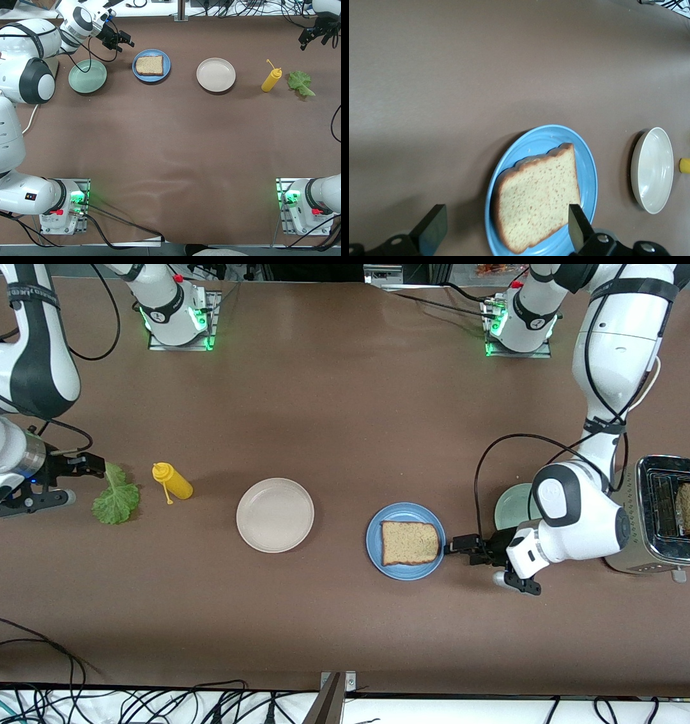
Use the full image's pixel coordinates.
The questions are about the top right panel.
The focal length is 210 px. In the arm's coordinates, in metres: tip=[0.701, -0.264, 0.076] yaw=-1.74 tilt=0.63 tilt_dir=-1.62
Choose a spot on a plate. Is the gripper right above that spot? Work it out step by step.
Plate: pixel (530, 146)
Going straight down, the gripper lands at: (467, 184)
Gap right in the image ≈ 0.087 m
Gap up in the image ≈ 0.037 m
Image right, in the arm's axes = (cos(yaw), sin(yaw)) = (cos(-1.74), sin(-1.74)) = (-0.168, -0.986)
Image up, in the arm's axes = (-sin(yaw), cos(yaw)) = (0.986, -0.168)
Move = gap right × image right + gap up × image up = 0.087 × (-0.168, -0.986) + 0.037 × (0.986, -0.168) = (0.022, -0.092) m
Target = tip + move = (0.701, -0.264) + (0.022, -0.092) = (0.723, -0.356) m
Distance to move = √(0.022² + (-0.092)²) = 0.095 m
Lined up (within 0.02 m)? 0.095 ≥ 0.02, so no
